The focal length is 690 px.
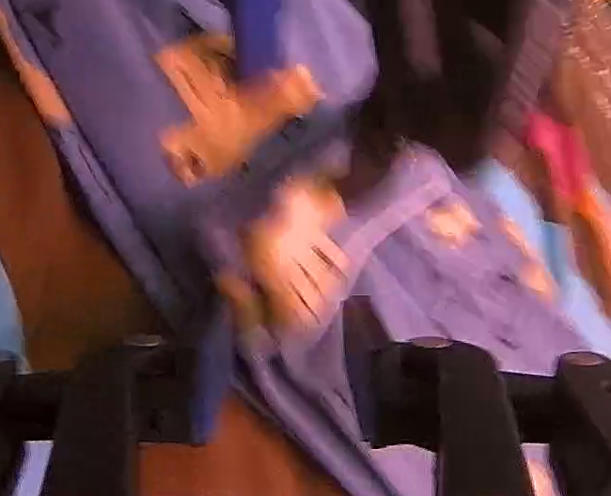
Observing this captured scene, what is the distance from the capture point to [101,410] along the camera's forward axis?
0.254ft

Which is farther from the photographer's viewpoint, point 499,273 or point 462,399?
point 499,273

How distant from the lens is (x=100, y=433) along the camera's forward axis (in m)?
0.072

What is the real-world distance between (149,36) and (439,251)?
0.447 feet

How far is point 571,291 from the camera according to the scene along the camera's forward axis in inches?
14.60

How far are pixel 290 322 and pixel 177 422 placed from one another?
2.92 inches

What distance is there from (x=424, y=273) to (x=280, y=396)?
0.346 ft

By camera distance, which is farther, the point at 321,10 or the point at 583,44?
the point at 583,44

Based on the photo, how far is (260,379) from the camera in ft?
0.531

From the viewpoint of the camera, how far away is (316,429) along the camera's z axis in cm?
16.6

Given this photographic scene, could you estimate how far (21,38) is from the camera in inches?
6.42

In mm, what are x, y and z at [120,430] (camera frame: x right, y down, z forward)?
(-20, 20, 73)

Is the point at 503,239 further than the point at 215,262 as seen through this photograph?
Yes

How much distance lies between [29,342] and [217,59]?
11.1cm

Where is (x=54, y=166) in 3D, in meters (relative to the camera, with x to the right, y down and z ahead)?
(-0.060, -0.018, 0.161)

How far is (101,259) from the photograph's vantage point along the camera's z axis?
6.29 inches

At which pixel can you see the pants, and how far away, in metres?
(132, 71), 0.185 metres

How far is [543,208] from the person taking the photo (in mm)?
406
